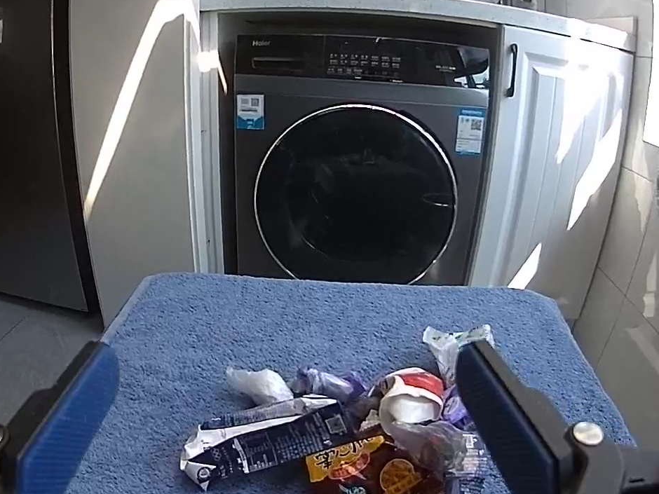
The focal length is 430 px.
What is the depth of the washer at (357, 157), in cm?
102.7
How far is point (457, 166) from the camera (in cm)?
94.3
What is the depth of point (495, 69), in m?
0.878
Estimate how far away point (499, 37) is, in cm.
84.9
